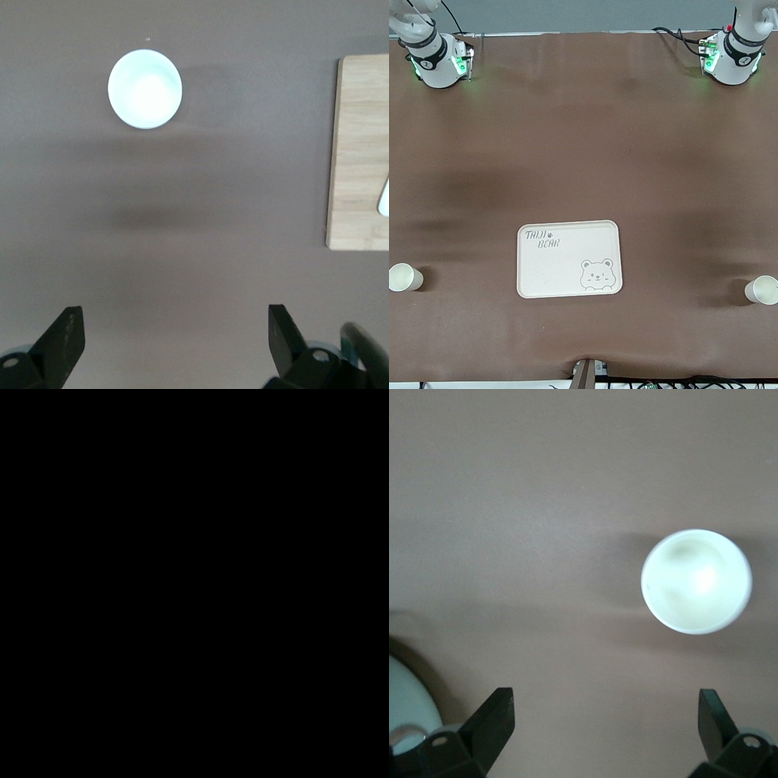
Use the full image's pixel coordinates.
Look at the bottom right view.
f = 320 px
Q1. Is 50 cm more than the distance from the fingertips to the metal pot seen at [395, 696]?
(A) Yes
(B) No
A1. (A)

